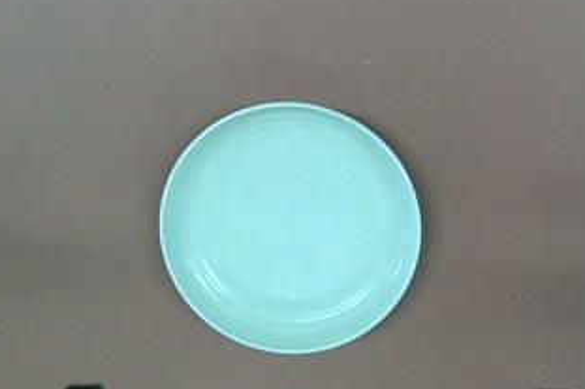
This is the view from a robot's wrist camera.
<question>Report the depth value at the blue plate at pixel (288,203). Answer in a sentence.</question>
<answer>The distance from the camera to the blue plate at pixel (288,203) is 56.9 centimetres.</answer>
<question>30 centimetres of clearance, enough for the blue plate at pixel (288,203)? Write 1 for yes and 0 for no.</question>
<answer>1</answer>
